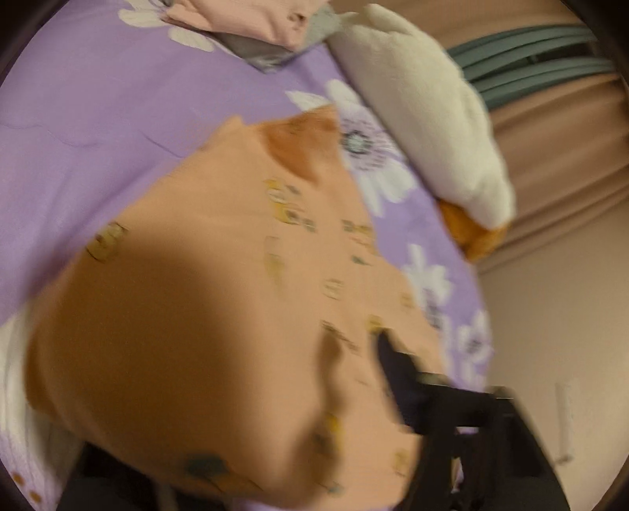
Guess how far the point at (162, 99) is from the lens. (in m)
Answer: 0.113
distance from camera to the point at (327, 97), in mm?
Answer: 310
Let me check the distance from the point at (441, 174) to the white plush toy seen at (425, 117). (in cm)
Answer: 10.6
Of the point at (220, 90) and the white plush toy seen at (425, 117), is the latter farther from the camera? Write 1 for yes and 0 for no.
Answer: 1
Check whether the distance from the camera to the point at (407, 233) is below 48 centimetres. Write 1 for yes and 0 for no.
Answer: 1
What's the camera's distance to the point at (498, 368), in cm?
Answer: 82.8
